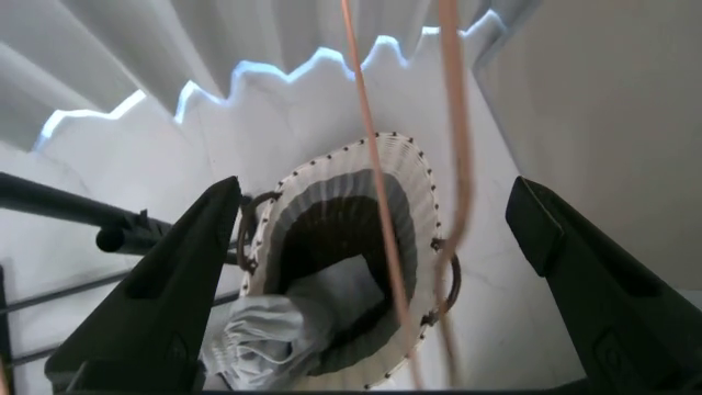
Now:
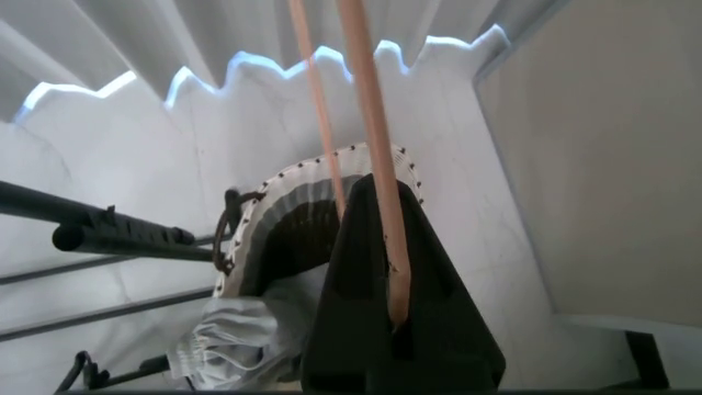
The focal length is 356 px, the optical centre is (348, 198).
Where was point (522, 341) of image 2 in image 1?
[545, 321]
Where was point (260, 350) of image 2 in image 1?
[289, 344]
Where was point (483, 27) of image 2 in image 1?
[477, 14]
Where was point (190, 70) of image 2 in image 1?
[196, 84]
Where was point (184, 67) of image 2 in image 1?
[190, 81]
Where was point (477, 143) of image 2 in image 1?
[482, 128]
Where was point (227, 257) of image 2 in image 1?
[250, 256]
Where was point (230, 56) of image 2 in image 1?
[233, 66]
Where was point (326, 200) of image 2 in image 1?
[339, 197]
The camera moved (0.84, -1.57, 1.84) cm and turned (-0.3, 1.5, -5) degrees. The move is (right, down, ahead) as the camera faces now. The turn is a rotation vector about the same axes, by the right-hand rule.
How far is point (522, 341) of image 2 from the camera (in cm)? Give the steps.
Match in image 1: (545, 321)
Lens distortion: small
Corrected for the turn = (545, 321) rotated by (0.3, -1.5, 5) degrees = (522, 333)
Parallax in y = 333 - 341 = -8 px, too small to triangulate
Estimated depth ≈ 105.8 cm
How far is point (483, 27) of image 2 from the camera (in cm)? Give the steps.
Match in image 1: (477, 14)
Lens distortion: small
Corrected for the turn = (477, 14) rotated by (0.3, -1.5, 5) degrees = (482, 25)
Parallax in y = 25 - 27 = -2 px, too small to triangulate
Estimated depth ≈ 115.9 cm
